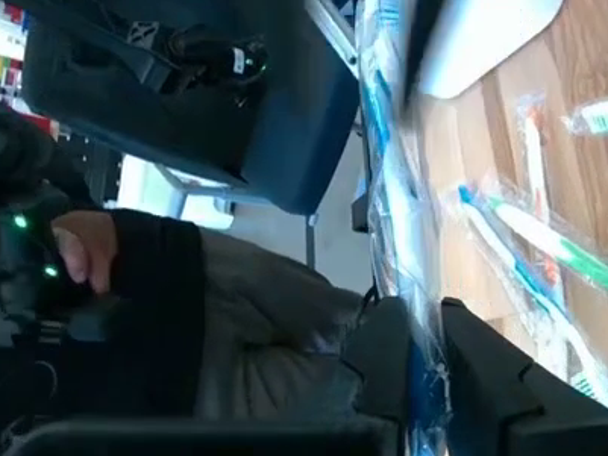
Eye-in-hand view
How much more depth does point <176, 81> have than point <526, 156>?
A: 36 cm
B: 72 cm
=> A
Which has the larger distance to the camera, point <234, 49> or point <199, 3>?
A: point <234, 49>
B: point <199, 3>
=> B
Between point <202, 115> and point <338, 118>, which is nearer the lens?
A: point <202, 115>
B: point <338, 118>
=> B
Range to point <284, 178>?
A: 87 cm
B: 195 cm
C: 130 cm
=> C
